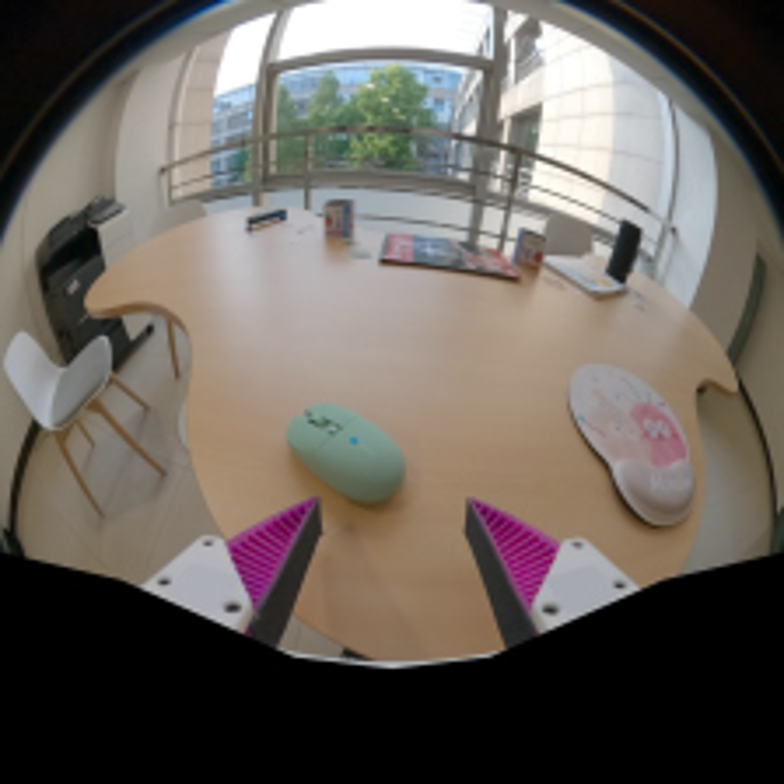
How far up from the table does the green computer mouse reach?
Its top is 3.4 centimeters up.

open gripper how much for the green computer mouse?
Just about 5.1 centimeters.

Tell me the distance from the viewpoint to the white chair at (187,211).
It's roughly 118.0 centimeters from the lens.

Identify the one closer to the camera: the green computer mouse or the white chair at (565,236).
The green computer mouse sits closer.

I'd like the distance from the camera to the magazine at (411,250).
58.5 centimeters or so.

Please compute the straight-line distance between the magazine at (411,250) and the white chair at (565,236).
It comes to 121.9 centimeters.

